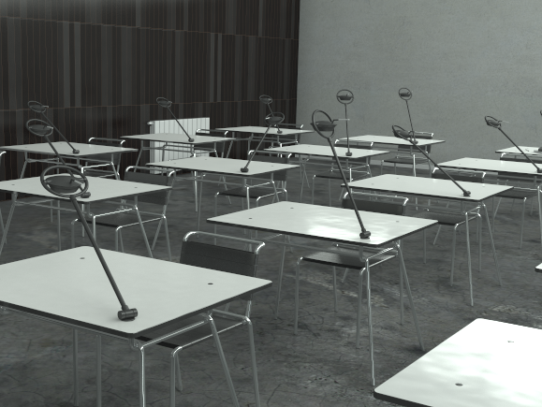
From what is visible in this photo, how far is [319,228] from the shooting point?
3.77 m

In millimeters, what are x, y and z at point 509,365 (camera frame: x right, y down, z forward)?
(603, 409, 2085)

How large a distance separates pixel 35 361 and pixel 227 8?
7.61 m

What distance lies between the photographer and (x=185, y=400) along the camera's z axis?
3.48 m

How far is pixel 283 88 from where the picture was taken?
12070 millimetres

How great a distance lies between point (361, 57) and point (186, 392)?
884cm

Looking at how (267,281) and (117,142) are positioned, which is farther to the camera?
(117,142)

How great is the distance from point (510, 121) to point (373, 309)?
663 cm

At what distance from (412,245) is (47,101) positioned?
4.09 meters

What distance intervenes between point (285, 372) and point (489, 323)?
1551mm

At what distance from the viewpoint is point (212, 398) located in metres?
3.51

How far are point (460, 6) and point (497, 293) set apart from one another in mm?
6620

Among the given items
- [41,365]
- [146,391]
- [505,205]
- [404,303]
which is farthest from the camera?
[505,205]

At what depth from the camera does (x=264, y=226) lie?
12.4 feet

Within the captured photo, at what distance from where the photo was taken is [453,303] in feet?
16.2

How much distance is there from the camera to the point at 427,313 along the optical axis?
4727 mm

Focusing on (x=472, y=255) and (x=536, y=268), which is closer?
(x=536, y=268)

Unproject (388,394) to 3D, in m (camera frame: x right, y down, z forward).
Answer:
(0.27, 0.44, 1.89)

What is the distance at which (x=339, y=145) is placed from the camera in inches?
306

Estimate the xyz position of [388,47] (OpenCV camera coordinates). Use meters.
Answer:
(1.65, -2.19, 11.51)

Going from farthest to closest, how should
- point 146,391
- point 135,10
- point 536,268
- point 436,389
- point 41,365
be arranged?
1. point 135,10
2. point 41,365
3. point 146,391
4. point 536,268
5. point 436,389

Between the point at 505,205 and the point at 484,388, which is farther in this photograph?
the point at 505,205

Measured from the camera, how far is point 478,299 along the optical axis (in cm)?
503
